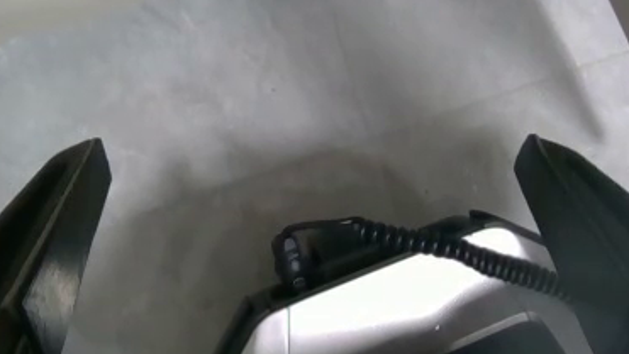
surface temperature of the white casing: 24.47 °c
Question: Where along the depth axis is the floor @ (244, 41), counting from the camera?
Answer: 68.8 cm

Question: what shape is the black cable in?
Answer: a coiled spiral

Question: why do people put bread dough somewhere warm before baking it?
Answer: the warmth helps the yeast work so the dough rises.

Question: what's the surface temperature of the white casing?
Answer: 24.47 °c

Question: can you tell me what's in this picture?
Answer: a grey surface seen between two dark gripper fingers, with a shiny white and black device and a black coiled cable at the bottom.

